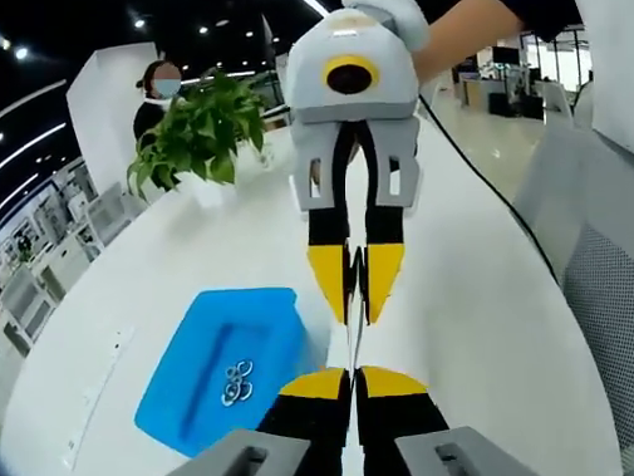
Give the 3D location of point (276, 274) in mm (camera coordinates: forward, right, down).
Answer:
(350, -54, 48)

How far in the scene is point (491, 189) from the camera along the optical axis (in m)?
0.39

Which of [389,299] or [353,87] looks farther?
[389,299]

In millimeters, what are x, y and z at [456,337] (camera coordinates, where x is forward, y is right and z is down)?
(197, 120, 87)

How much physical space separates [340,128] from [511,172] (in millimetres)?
2868

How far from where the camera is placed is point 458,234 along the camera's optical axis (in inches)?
12.25

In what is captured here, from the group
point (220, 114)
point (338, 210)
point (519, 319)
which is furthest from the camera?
point (220, 114)

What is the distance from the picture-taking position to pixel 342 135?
0.535 ft

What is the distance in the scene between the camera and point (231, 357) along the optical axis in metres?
0.25

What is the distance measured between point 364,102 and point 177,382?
27.9cm

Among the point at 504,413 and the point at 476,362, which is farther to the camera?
the point at 476,362

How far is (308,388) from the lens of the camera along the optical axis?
86 mm

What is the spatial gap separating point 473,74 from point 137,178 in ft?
21.69

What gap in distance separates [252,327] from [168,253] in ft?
1.18

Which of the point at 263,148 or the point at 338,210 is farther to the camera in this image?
the point at 263,148

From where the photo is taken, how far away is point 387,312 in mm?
247

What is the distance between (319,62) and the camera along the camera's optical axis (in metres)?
0.11

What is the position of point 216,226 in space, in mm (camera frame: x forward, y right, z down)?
(551, -220, -26)

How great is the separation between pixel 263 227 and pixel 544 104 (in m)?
5.88

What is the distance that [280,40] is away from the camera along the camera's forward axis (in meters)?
4.00

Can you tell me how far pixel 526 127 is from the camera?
3340mm

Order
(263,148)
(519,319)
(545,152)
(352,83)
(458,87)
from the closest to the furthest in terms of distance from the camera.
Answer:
(352,83) → (519,319) → (545,152) → (263,148) → (458,87)

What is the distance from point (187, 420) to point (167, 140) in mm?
556
